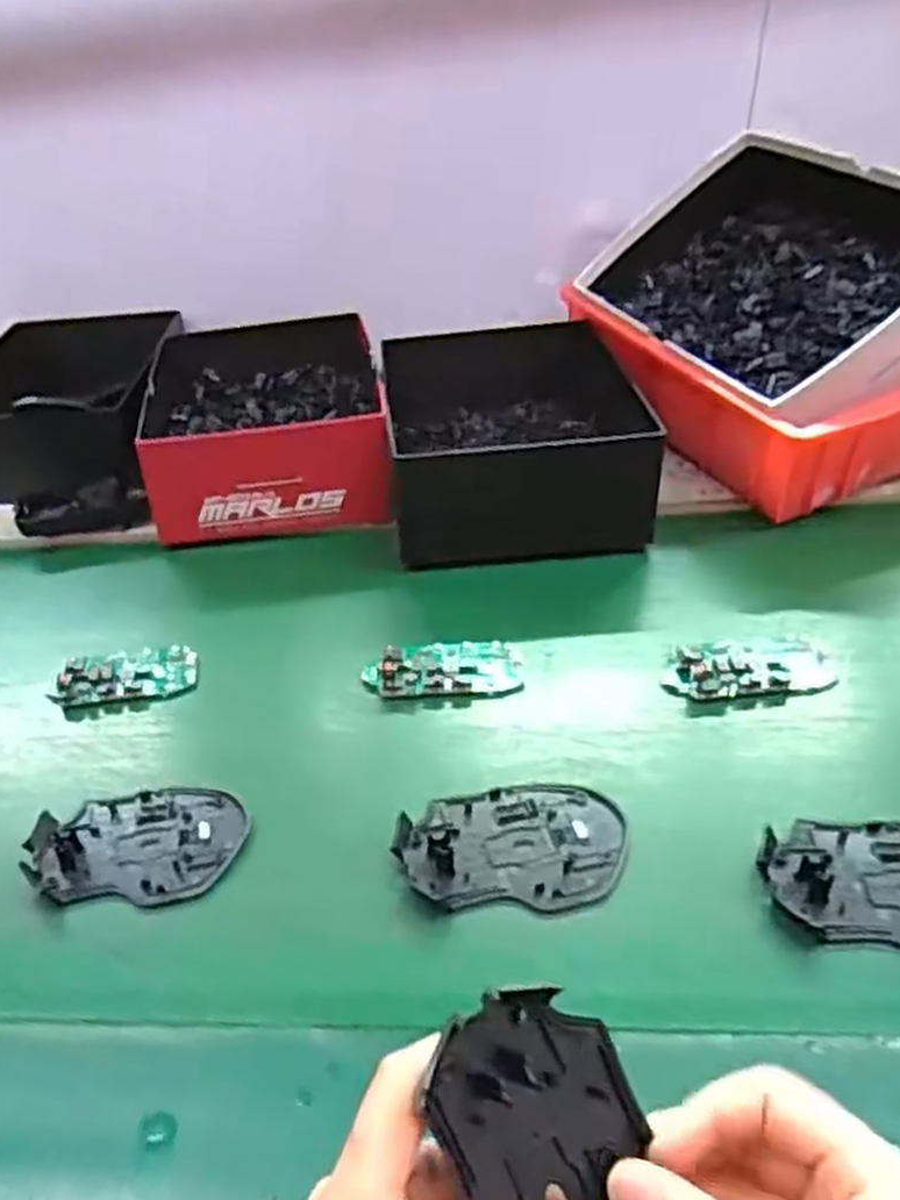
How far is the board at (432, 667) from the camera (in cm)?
56.9
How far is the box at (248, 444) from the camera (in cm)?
78.9
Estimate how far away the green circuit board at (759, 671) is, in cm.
54.3
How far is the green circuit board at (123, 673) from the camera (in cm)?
60.0
